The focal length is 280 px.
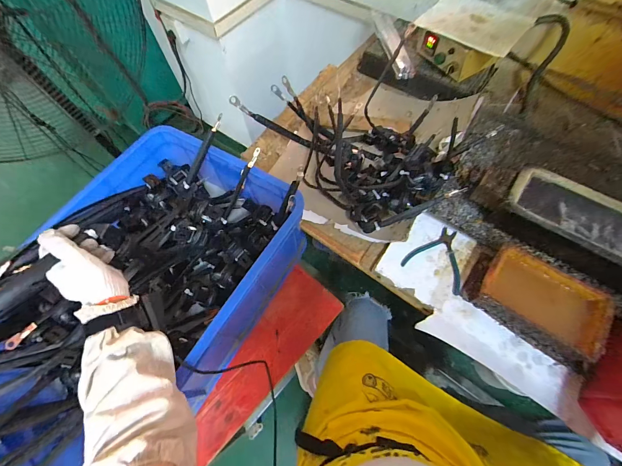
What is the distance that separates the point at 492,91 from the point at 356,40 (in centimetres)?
64.6

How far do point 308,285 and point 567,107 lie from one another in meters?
0.915

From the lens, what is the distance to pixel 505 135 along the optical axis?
76.9 centimetres

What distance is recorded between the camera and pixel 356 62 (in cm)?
95.4

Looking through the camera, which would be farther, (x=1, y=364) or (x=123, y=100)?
(x=123, y=100)

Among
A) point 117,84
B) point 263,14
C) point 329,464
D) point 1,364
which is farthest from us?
point 117,84

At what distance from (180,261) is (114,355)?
0.311 m

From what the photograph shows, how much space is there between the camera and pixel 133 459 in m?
0.292

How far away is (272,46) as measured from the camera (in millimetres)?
1286

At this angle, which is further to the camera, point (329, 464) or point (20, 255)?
point (20, 255)

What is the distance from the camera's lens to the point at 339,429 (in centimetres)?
48.4

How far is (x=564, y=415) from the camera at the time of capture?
491 millimetres

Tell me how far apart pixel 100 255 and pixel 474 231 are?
2.435 feet

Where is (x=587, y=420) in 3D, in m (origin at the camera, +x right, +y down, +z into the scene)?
(0.458, 0.311, 0.468)

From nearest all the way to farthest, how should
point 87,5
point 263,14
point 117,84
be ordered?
1. point 263,14
2. point 87,5
3. point 117,84

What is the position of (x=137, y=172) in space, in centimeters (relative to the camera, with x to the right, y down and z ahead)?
(-41.6, -14.5, 68.0)

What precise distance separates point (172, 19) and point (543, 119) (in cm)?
143.2

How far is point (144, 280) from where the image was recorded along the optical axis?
58.9 centimetres

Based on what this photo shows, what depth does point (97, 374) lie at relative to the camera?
1.121ft

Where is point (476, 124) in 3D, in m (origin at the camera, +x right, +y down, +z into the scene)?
(0.473, -0.310, 0.807)

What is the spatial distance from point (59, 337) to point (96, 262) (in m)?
0.287

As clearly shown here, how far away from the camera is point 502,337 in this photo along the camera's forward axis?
0.566 metres
